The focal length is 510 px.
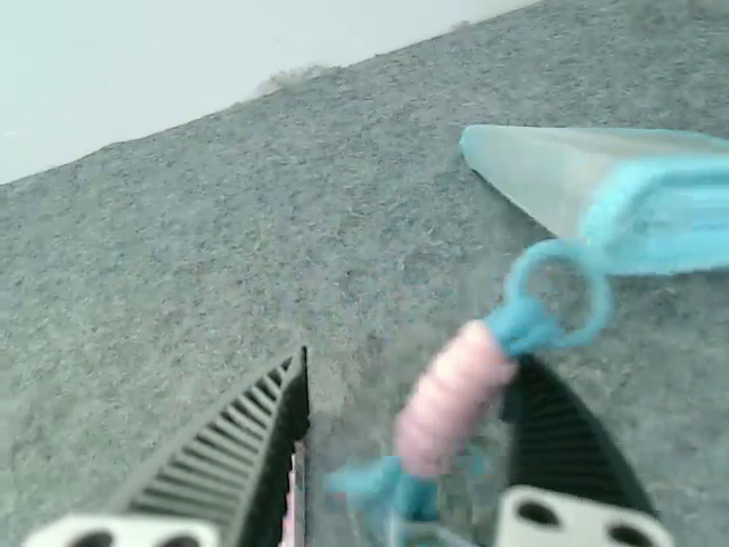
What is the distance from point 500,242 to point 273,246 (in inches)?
4.63

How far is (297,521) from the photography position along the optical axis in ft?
0.635

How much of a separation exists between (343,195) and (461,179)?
65 millimetres

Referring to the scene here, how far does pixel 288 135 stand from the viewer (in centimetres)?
32.7

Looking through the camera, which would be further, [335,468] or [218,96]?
[218,96]

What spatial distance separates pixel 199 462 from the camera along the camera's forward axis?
8.7 centimetres

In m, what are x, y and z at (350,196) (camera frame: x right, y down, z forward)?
(-0.007, -0.044, 0.283)

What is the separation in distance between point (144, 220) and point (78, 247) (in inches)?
1.69

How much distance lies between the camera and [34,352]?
0.271m

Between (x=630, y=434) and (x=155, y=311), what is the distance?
22.4cm

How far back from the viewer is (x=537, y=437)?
9.8cm

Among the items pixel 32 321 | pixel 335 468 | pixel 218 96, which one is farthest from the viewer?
pixel 218 96

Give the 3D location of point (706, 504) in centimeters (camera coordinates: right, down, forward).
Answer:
(11.6, 7.7, 17.2)

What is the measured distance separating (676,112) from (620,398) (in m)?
0.162

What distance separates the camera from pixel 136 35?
361 millimetres

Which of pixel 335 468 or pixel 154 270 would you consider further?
pixel 154 270

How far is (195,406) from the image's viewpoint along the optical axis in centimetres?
23.2

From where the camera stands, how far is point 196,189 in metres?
0.315

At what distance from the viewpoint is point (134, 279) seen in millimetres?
284

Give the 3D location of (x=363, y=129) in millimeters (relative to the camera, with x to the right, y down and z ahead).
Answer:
(1, -89, 312)

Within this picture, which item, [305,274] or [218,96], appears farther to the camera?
[218,96]

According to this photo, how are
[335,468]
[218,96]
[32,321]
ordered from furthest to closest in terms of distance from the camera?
[218,96] → [32,321] → [335,468]

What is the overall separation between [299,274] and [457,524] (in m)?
0.136
